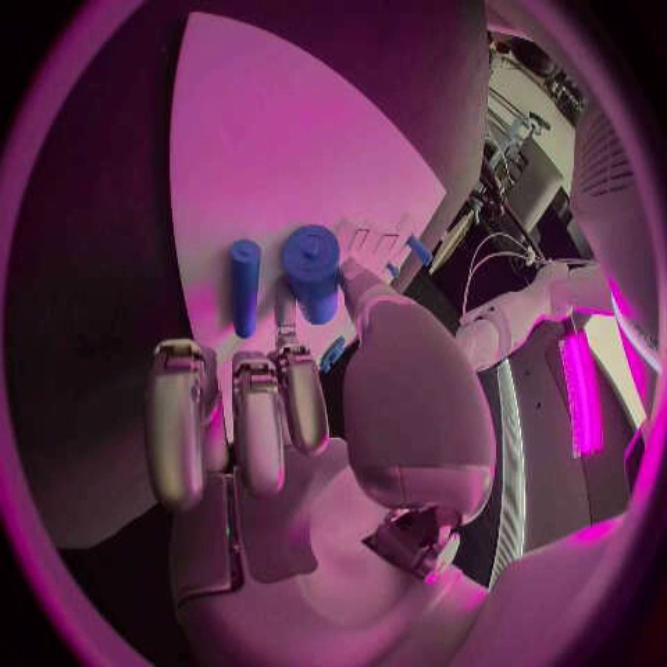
What depth does the camera see pixel (313, 132) at? Measure in inches.
=> 2.7 inches.
farther from camera: pixel (355, 220) than pixel (204, 338)? Write 1 for yes and 0 for no.
=> 1
Pixel (228, 298) further away than pixel (305, 330)? Write 1 for yes and 0 for no.
=> 0
What's the distance to pixel (445, 161) from the camera position? Measure in inches.
=> 7.2 inches.
3 inches: is pixel (291, 254) farther than that from the camera? Write 1 for yes and 0 for no.
=> 1
